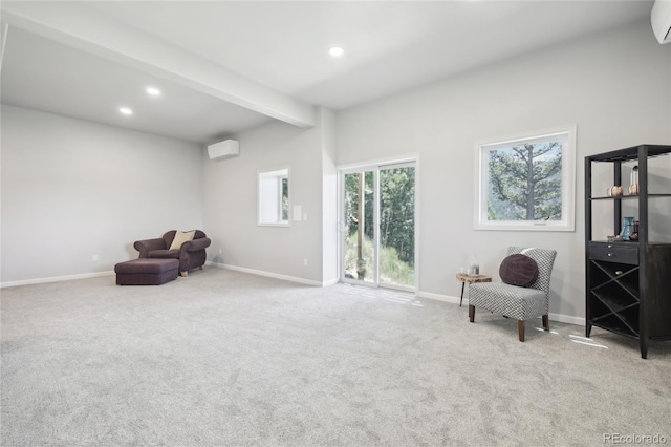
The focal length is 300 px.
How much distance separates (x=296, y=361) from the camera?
92.3 inches

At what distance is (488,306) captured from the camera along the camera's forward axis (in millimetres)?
2975

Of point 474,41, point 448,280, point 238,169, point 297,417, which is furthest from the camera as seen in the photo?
point 238,169

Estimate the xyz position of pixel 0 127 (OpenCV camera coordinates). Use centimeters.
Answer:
(-548, -157, 486)

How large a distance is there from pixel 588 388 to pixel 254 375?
2250 mm

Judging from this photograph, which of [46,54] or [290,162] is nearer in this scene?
[46,54]

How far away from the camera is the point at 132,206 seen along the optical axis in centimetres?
633

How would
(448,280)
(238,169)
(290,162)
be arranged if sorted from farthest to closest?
(238,169) → (290,162) → (448,280)

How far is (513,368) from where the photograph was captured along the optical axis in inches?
86.8

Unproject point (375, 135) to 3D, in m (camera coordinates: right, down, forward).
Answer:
(0.64, -1.39, 4.70)

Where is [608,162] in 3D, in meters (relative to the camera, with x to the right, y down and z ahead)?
(2.69, -0.60, 2.92)

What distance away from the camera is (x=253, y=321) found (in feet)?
10.7

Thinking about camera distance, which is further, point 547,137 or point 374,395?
point 547,137

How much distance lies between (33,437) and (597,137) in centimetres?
488

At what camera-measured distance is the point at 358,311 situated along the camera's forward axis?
364 cm

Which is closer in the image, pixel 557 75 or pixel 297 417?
pixel 297 417

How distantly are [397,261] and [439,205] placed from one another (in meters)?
1.13

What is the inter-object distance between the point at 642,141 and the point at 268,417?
3.92m

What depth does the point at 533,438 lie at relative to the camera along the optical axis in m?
1.51

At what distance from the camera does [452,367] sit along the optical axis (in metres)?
2.23

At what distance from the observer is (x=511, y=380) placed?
6.70 feet

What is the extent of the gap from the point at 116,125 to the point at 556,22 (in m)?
7.27

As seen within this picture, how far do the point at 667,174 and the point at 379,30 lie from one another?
298 centimetres
